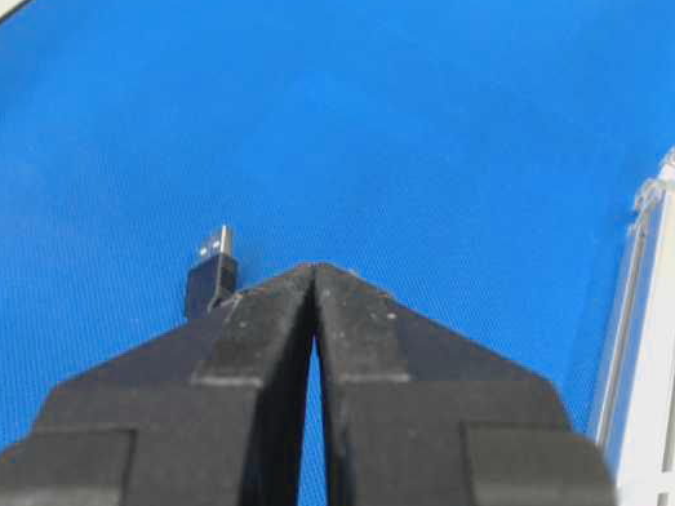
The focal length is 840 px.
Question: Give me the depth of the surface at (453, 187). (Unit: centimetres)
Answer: approximately 31.6 centimetres

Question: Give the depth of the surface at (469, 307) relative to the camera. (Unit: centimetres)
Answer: approximately 28.1 centimetres

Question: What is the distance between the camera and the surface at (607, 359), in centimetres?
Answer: approximately 27.1 centimetres

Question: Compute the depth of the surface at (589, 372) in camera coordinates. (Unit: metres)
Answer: approximately 0.275 metres

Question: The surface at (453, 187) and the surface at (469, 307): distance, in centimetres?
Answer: approximately 5.5 centimetres

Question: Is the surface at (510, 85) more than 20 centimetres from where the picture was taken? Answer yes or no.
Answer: yes

